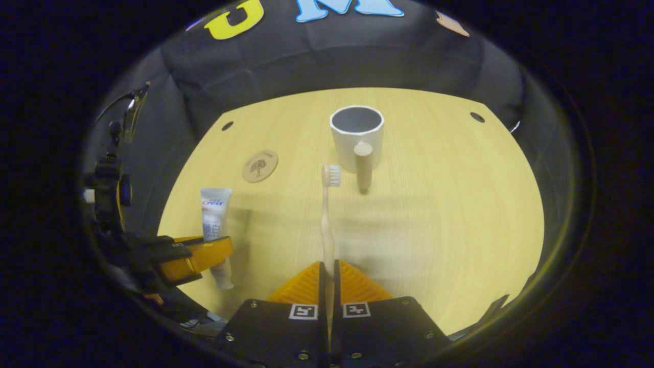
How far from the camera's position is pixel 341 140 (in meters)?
0.224

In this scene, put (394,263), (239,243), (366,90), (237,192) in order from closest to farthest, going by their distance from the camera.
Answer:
(394,263) → (239,243) → (237,192) → (366,90)

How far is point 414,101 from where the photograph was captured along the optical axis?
379mm

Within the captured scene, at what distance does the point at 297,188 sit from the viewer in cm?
29.1

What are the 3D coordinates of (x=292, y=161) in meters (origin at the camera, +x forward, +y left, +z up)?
(0.329, 0.075, 0.062)

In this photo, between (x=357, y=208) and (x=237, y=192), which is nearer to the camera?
(x=357, y=208)

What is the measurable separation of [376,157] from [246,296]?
0.347 m

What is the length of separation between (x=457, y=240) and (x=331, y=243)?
0.207 m

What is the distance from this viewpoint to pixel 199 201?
31.9 centimetres

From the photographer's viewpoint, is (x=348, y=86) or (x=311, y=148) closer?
(x=311, y=148)

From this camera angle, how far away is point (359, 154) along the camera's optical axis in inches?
7.10

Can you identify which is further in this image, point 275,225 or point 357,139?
point 275,225

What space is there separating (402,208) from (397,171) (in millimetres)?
78

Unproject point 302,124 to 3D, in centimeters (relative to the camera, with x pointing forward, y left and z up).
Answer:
(39.5, 6.6, 18.9)

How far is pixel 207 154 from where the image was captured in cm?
41.6

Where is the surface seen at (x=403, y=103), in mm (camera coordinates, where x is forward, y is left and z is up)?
(379, -219, 279)

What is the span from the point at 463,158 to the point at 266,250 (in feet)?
1.408

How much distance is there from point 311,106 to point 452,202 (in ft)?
1.527

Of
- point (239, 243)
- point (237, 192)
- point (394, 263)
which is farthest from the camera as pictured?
point (237, 192)

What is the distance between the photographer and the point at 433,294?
0.502ft

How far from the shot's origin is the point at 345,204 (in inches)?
10.23

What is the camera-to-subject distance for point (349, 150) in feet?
0.768

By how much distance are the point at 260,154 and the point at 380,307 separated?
38.4 centimetres
